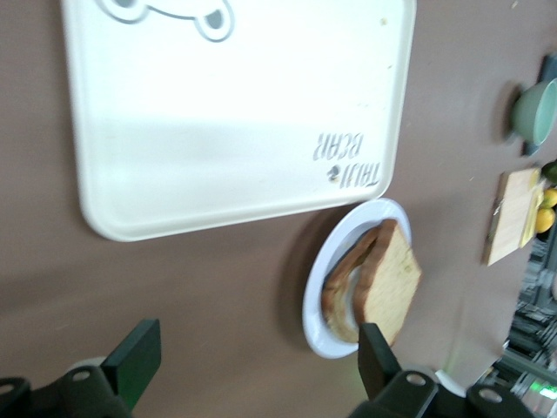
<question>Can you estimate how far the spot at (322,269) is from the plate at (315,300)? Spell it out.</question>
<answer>Four centimetres.</answer>
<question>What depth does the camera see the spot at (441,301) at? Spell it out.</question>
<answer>Seventy-three centimetres.</answer>
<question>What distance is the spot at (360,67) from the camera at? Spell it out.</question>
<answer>Thirty-nine centimetres.</answer>
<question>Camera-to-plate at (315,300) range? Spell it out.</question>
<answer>Thirty-nine centimetres.</answer>
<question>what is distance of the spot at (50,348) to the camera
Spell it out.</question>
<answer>Twenty-five centimetres.</answer>
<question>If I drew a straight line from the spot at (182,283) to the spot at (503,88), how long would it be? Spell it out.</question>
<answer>Seventy-three centimetres.</answer>
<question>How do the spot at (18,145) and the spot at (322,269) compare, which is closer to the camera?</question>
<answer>The spot at (18,145).</answer>
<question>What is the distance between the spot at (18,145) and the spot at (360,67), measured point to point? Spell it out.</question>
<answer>Thirty-four centimetres.</answer>
